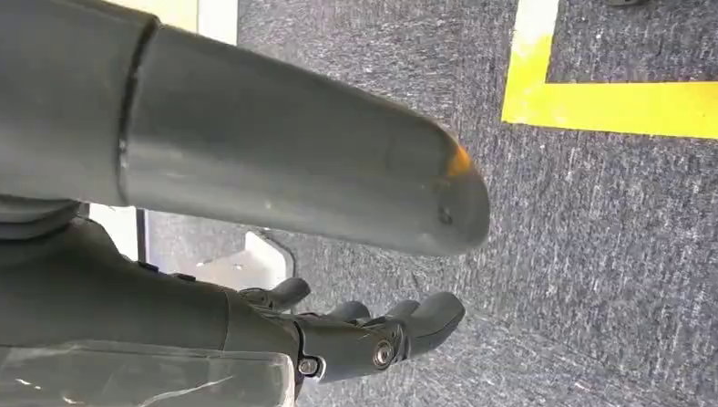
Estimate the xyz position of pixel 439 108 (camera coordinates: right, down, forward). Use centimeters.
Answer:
(14.8, -17.6, 73.4)

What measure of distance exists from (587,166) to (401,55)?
415 mm

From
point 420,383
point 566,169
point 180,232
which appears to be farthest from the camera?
point 180,232

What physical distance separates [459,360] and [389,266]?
23.4 centimetres

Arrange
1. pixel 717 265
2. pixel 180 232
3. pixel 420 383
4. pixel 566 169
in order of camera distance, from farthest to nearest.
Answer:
pixel 180 232 > pixel 420 383 > pixel 566 169 > pixel 717 265

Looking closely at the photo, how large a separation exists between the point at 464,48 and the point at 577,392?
575 mm

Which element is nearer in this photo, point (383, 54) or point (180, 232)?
point (383, 54)

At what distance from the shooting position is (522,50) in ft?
1.987

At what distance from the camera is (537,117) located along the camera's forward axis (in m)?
0.598

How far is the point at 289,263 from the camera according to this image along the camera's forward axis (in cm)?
114.0

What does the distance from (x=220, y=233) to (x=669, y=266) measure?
134.0 cm

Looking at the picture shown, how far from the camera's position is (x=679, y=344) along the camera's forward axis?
491mm

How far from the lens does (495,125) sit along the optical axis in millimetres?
653

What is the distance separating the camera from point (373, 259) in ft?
2.963

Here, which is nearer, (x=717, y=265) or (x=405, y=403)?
(x=717, y=265)

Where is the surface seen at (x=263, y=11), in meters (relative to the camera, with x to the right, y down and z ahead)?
(-0.284, -0.571, 1.167)

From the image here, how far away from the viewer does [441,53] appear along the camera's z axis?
0.720 meters

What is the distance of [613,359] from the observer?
0.547 m

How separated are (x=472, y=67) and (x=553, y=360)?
48.9cm

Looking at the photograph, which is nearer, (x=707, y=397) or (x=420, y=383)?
(x=707, y=397)

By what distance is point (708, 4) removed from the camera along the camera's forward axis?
0.447 m

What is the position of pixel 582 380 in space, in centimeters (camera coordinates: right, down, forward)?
(32.8, 26.1, 57.9)

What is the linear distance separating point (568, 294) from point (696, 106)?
0.944 feet
